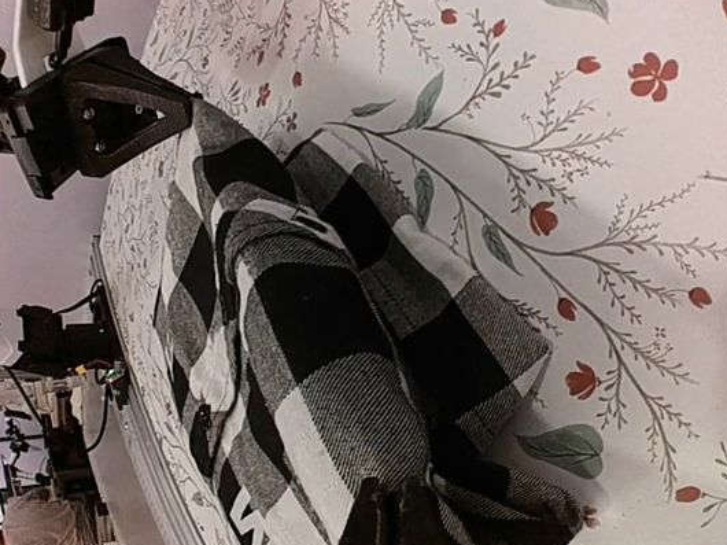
Depth estimate for the point at x=704, y=15, please.
About 101 mm.
So how far is the point at x=17, y=260 from the point at x=268, y=69?
About 667 mm.
how far away is the point at x=701, y=166 from the camera in this shot
About 108 mm.
What is the distance between the camera and the point at x=268, y=69?
About 283 mm.
Estimate the distance from the camera to the point at x=72, y=235.
About 698 mm.
How far does the camera sit from the point at x=17, y=260?
About 660 mm.
At what distance from the camera does the point at x=565, y=110 appear?
About 141 mm.
Depth of the point at x=19, y=433 from the viewer?
About 2923 mm.
